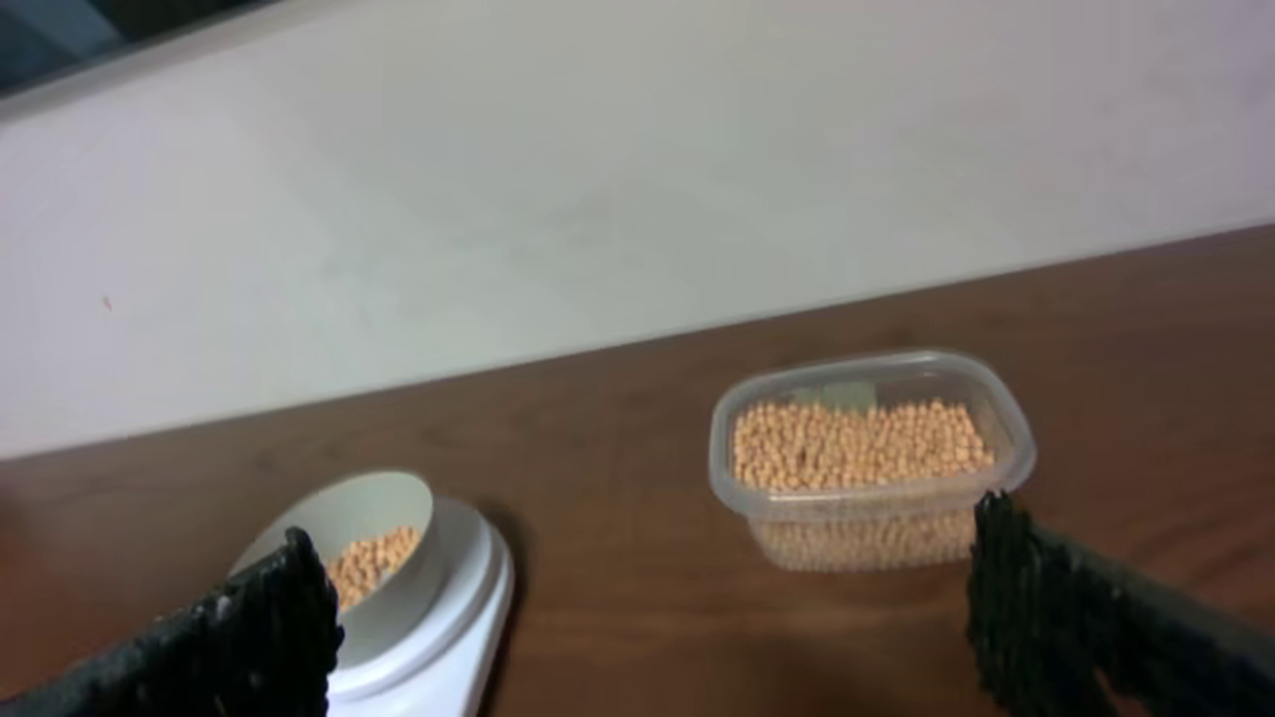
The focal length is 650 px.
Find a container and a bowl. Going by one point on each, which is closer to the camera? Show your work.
Container: at (897, 524), depth ≈ 32.5 cm
Bowl: at (379, 500), depth ≈ 41.5 cm
Depths: 32.5 < 41.5
Closer to the camera: container
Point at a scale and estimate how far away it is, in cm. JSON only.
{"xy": [423, 678], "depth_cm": 34.3}
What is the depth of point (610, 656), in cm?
35.2
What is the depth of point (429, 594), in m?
0.359
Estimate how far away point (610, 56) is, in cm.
52.7
